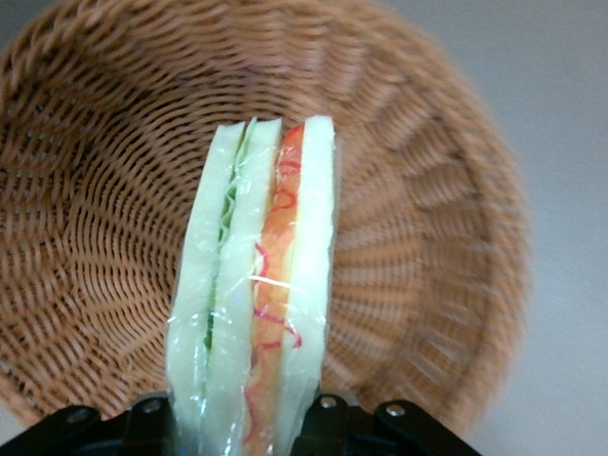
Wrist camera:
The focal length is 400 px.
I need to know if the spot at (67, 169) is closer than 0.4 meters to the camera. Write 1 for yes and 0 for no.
1
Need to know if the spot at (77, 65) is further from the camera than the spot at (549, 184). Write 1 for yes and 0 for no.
0
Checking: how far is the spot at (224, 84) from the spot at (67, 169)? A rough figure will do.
0.10 meters.
